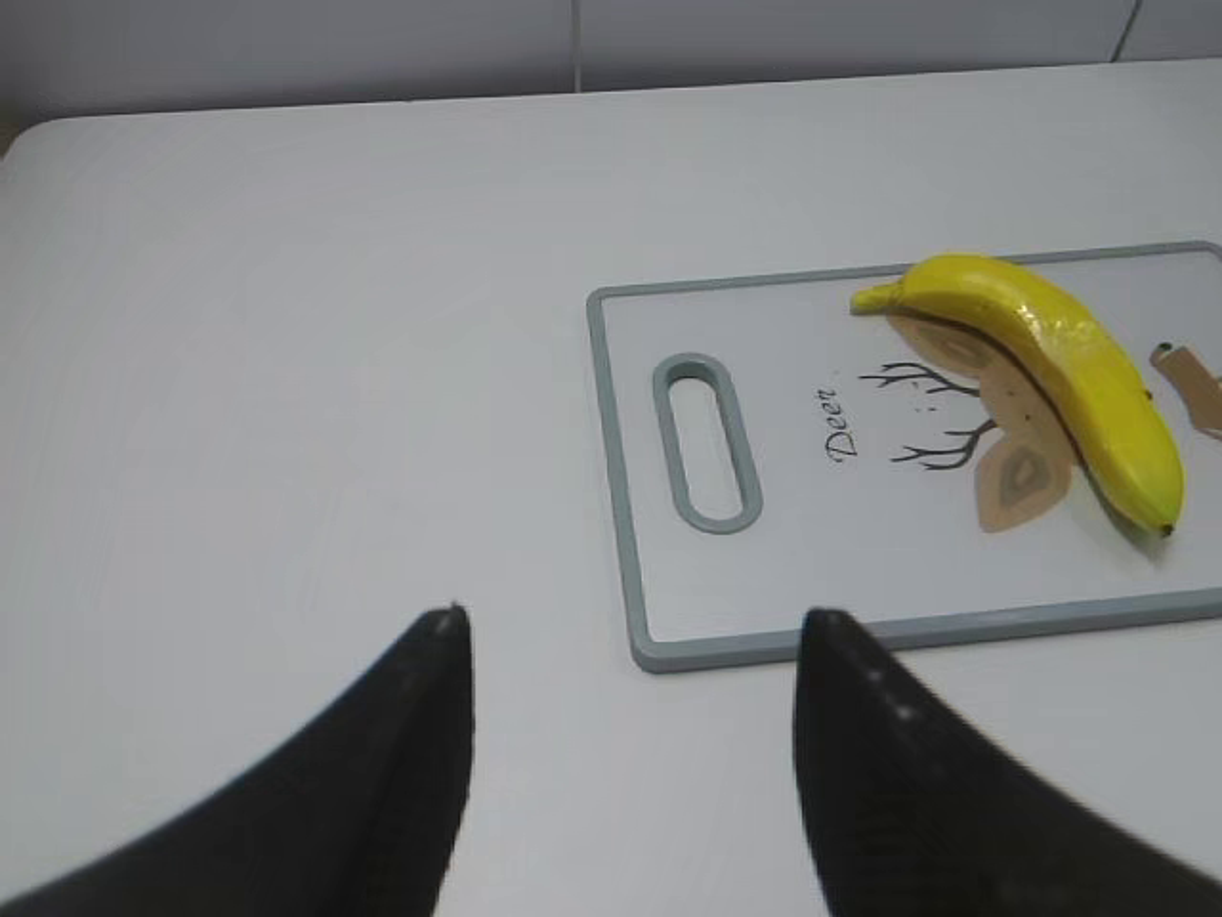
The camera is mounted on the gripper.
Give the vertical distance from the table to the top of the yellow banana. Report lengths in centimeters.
3.4
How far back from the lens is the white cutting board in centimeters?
40.3
